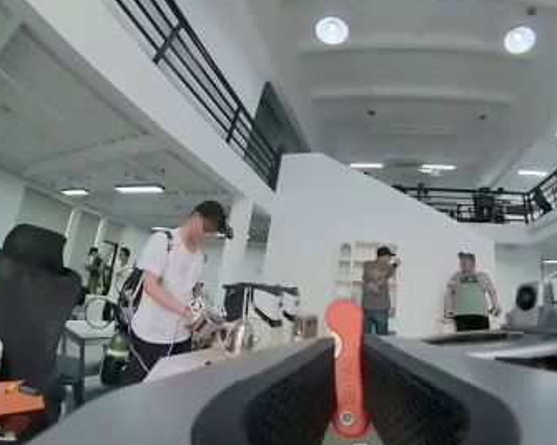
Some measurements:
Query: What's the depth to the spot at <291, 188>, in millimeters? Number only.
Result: 4377
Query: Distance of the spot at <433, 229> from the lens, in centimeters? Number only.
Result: 341.1
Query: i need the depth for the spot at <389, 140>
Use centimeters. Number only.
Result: 638.6
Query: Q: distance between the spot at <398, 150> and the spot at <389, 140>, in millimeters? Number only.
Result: 493
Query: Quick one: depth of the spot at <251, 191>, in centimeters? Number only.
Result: 379.7
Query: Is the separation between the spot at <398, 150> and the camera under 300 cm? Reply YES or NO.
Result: NO.
